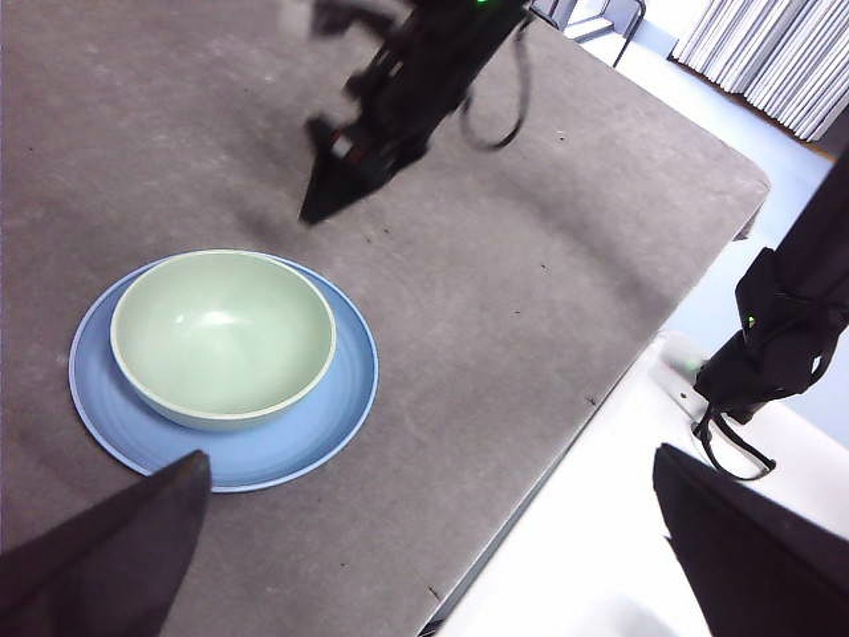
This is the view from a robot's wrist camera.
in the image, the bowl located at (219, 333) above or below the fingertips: above
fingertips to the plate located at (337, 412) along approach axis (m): 0.28
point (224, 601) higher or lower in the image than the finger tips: lower
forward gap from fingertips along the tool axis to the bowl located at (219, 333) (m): 0.31
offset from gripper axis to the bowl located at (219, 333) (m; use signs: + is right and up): [-0.16, -0.09]
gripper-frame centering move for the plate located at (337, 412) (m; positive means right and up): [-0.07, -0.14]
